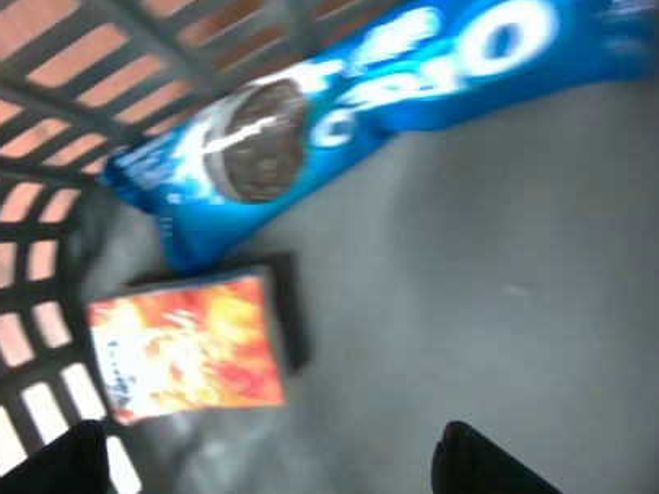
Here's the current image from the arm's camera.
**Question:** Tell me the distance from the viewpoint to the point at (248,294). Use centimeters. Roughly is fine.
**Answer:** about 20 cm

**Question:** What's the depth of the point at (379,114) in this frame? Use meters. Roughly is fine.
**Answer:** about 0.20 m

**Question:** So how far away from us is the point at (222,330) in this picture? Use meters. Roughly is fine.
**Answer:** about 0.20 m

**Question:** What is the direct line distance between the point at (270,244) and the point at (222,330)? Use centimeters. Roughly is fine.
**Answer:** about 5 cm

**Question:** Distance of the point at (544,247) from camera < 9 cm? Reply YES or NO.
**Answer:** NO

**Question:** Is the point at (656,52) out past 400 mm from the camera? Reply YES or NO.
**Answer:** NO

